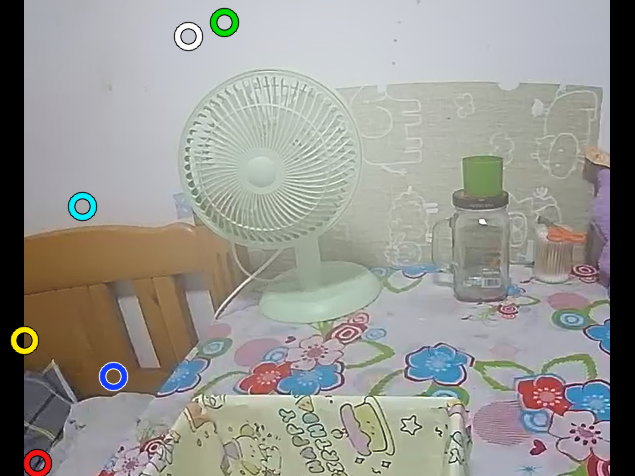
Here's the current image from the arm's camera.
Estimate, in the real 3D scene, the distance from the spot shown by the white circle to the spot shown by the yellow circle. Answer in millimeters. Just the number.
754
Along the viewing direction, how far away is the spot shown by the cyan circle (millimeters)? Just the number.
933
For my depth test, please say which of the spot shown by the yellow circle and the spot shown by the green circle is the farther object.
spot shown by the yellow circle
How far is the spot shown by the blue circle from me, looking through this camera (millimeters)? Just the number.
1013
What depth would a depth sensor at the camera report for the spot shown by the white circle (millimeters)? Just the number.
788
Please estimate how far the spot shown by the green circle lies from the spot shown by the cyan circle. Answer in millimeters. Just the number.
429
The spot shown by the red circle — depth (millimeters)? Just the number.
784
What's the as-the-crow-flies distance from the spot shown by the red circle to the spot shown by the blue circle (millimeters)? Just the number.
265
